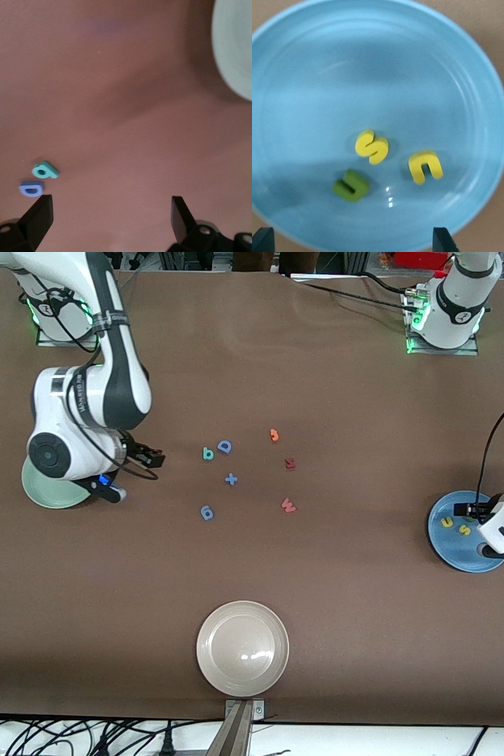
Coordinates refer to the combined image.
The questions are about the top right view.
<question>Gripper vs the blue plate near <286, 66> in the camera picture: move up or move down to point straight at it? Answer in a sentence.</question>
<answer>Go up to aim at the blue plate near <286, 66>.</answer>
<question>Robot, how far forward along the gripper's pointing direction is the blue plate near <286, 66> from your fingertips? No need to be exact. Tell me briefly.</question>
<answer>3 cm.</answer>
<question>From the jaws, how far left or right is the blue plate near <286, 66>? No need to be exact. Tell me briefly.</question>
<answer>Something like 5 cm left.</answer>
